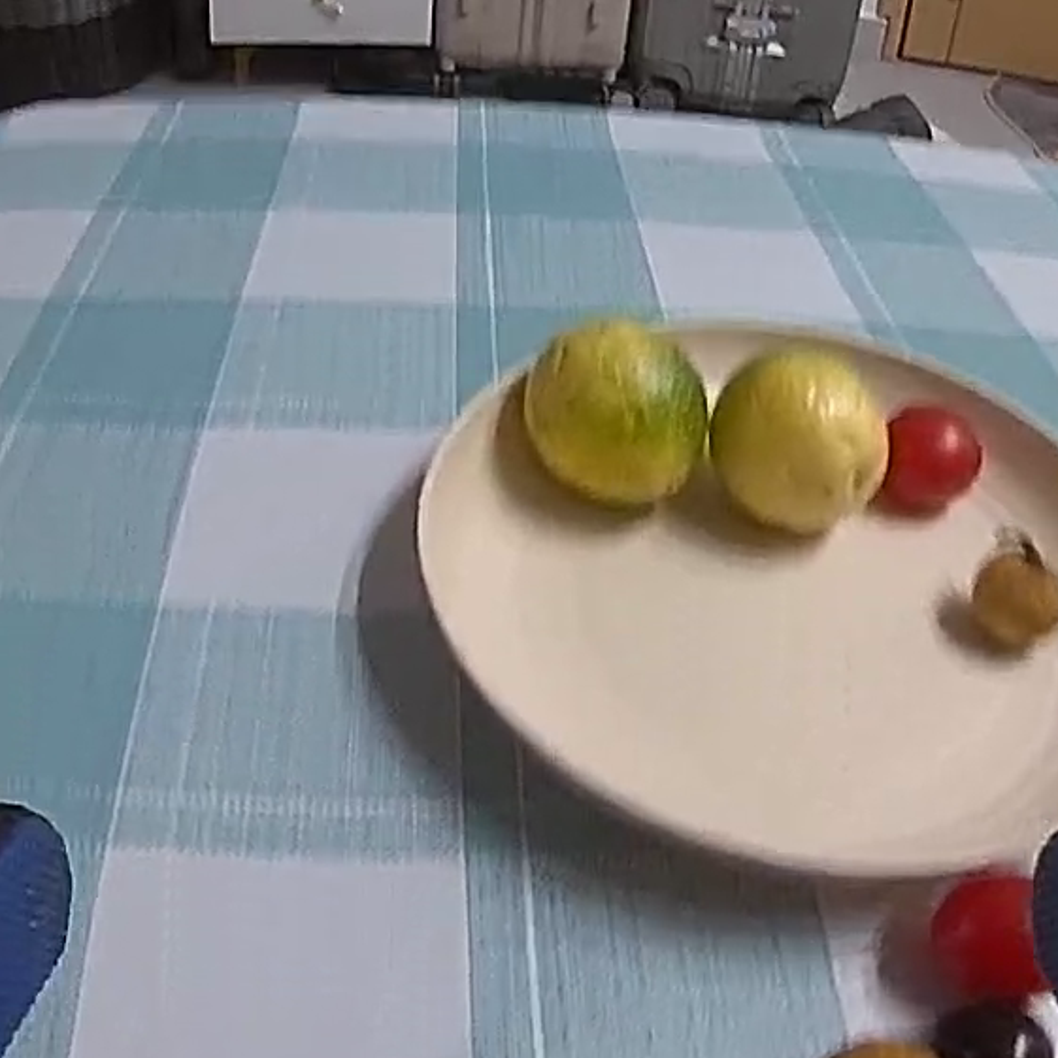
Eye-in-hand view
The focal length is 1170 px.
Operator: If the image were cropped to keep only x < width / 2, would the yellow fruit located at (x=794, y=444) be cut out?
Robot: yes
Operator: If the image were flipped top to bottom before planning, on which side, left or right, would the yellow fruit located at (x=794, y=444) appear?
Robot: right
